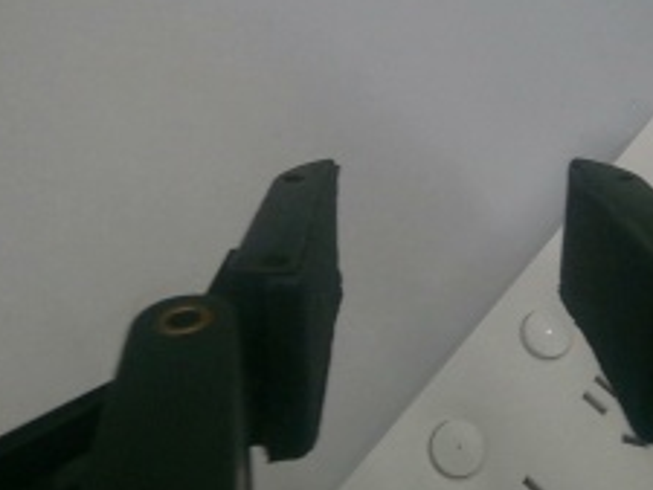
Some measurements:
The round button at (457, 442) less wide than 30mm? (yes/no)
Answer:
yes
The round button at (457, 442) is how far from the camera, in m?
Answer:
Depth: 0.167m.
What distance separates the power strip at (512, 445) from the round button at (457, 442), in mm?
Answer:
Best guess: 15mm.
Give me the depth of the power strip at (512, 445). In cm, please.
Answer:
Its depth is about 16.9cm.
